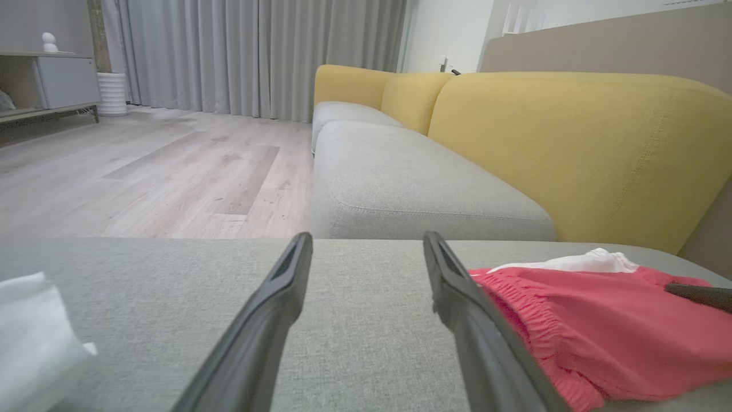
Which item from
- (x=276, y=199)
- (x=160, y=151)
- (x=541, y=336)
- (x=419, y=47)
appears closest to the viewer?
(x=541, y=336)

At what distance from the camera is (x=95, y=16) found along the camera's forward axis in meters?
2.116

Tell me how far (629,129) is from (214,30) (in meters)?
3.606

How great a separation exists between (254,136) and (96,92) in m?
1.200

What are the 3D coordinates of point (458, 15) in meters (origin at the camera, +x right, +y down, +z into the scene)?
(0.642, -1.410, 1.896)

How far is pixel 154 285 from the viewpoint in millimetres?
237

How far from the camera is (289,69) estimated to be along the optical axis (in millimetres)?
3127

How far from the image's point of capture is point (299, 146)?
2.278 meters

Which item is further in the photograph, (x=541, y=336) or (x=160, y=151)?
(x=160, y=151)

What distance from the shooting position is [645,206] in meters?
0.570

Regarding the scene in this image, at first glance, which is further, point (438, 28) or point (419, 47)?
point (419, 47)

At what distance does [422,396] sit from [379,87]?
274.8 centimetres

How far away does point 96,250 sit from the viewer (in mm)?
270

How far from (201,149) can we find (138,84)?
198.7cm

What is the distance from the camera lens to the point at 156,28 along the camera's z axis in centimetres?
274.7

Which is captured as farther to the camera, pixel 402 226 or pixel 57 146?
pixel 57 146

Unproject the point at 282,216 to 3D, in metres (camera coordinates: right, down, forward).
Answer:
(-0.351, -0.011, 1.175)

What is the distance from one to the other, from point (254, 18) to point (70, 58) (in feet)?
5.639

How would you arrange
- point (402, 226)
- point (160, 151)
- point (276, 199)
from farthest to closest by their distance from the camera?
point (160, 151), point (276, 199), point (402, 226)

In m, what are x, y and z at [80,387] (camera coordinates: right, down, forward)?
(-0.167, 0.099, 0.152)

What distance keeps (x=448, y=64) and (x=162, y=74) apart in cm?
297.5

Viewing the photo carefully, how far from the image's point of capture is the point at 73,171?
127.5 centimetres

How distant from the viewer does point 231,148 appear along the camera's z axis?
197.0 centimetres
